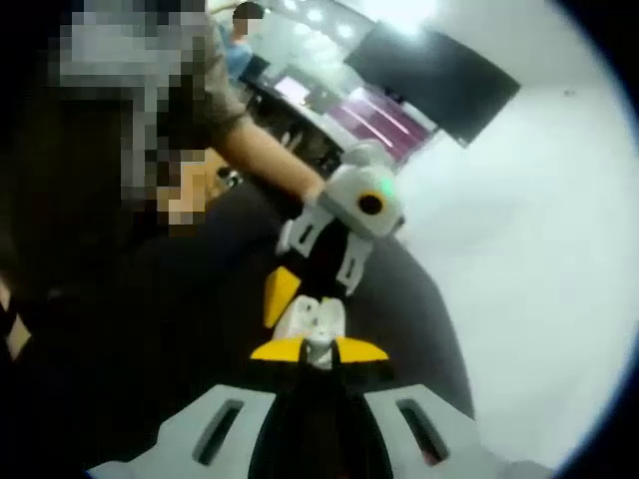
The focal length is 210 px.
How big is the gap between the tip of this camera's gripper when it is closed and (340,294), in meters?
0.071

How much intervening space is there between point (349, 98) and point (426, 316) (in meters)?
0.811

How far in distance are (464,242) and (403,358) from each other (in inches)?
28.74

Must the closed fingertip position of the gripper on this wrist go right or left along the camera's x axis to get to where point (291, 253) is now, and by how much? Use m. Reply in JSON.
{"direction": "left", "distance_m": 0.037}

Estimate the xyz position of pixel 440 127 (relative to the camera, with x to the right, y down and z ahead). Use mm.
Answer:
(376, -352, 510)

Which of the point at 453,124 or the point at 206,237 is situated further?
the point at 453,124

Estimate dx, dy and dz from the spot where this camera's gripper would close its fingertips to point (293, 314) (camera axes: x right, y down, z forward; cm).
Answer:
(-3.1, -0.1, 1.8)

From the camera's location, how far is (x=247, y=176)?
0.969 ft

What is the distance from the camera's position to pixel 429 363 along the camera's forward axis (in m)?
0.289

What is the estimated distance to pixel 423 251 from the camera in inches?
38.19

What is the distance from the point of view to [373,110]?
667 millimetres

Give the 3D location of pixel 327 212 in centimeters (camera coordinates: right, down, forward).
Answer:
(0.8, -2.9, 21.9)

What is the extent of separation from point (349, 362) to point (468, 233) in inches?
37.03

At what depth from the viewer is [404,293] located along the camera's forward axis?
416 millimetres

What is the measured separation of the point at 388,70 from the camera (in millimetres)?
572

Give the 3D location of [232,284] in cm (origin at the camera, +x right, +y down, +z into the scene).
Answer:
(-7.1, 3.6, 15.8)

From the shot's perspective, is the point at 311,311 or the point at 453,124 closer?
the point at 311,311

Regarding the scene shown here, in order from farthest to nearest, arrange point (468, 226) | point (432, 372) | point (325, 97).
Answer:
point (325, 97) → point (468, 226) → point (432, 372)

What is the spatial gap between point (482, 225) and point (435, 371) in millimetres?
712

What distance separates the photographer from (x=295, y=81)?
1.908 metres

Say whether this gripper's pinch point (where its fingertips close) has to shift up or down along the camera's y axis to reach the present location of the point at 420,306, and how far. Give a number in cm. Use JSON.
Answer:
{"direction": "down", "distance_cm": 10.1}

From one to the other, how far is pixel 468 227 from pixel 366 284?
2.514 ft

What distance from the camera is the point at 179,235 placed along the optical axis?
14.8 centimetres

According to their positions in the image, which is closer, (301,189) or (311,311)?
(311,311)

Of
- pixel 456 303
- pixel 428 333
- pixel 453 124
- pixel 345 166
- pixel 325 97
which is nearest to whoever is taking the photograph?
pixel 345 166

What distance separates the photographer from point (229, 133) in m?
0.287

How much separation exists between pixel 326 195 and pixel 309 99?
7.871ft
